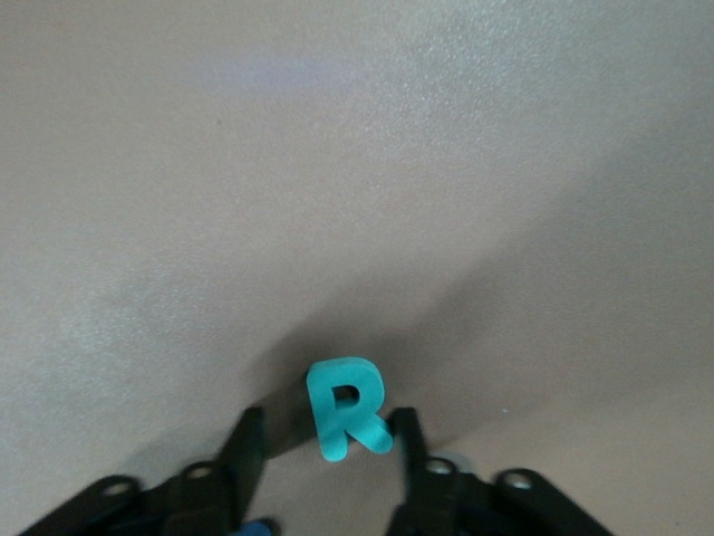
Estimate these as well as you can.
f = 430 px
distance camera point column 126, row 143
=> 143 millimetres
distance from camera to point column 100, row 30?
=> 138 millimetres
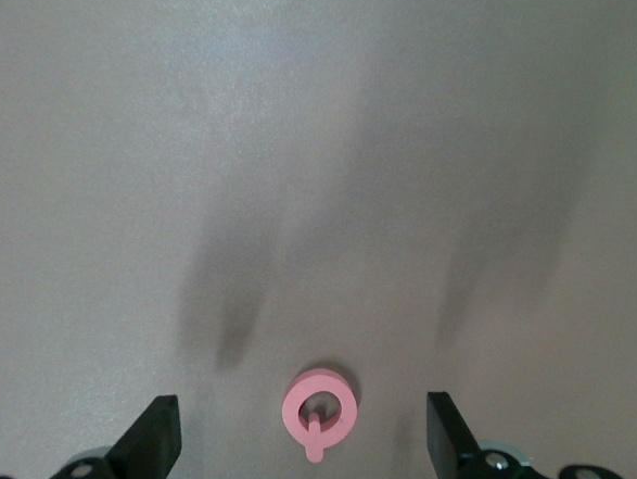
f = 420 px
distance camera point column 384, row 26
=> 184 millimetres
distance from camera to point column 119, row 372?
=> 179 millimetres
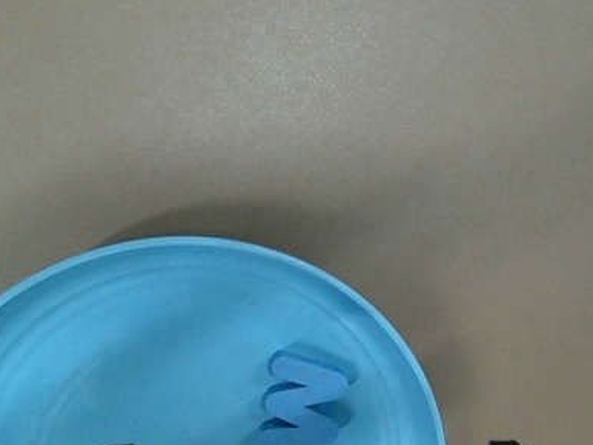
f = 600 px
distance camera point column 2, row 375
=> 226 millimetres
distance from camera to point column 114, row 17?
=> 223 millimetres
